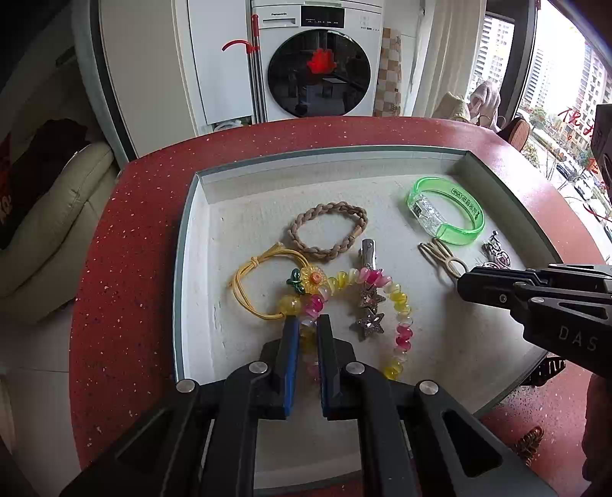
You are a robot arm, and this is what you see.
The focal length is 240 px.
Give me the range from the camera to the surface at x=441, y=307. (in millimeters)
134 millimeters
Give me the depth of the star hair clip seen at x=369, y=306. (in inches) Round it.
5 inches
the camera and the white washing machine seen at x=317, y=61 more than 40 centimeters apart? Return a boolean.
true
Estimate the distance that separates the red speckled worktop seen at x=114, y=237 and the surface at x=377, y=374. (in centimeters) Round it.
25 centimeters
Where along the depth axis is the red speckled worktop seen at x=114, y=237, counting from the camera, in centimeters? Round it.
18 centimeters
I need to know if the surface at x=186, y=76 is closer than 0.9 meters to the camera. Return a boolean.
true
